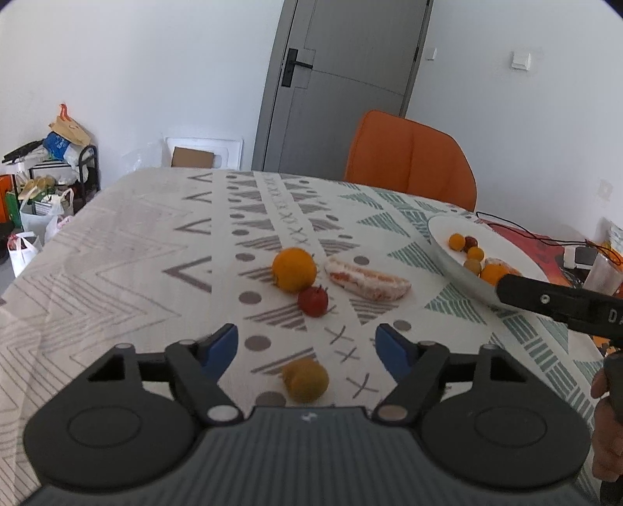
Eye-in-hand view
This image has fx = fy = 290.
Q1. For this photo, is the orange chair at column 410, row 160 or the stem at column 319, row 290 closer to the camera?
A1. The stem is nearer the lens.

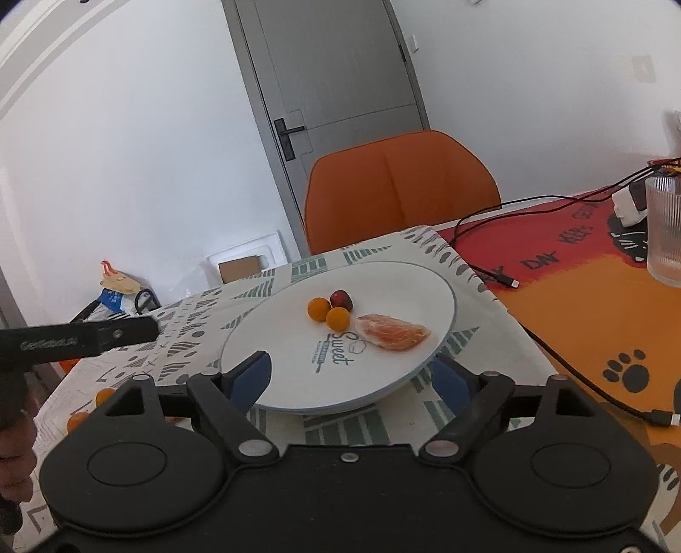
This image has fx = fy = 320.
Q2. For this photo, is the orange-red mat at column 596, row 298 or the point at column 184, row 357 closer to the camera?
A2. The orange-red mat at column 596, row 298 is nearer the lens.

